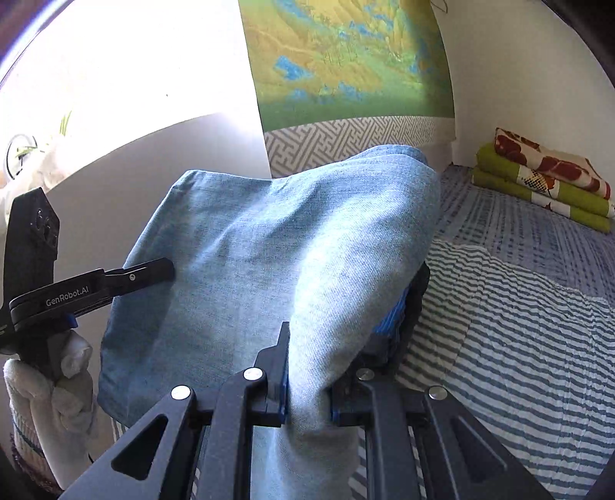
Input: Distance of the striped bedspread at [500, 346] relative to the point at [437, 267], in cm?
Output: 26.5
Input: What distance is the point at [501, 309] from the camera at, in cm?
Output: 37.0
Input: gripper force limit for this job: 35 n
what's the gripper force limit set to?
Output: 35 n
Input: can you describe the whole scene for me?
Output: black grippers are in the foreground with light blue denim draped between them, and a white-gloved hand is at the left. behind that there's a striped bedspread with some folded green and patterned fabric stacked at the back. a colorful yellow, green and blue picture hangs on the white wall.
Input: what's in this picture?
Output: a piece of light blue denim clothing is being held up by black grippers over a bed with a striped cover.
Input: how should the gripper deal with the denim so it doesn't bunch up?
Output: hold it by the edges and pull it gently taut before laying it flat.
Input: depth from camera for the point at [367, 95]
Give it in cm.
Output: 52.9
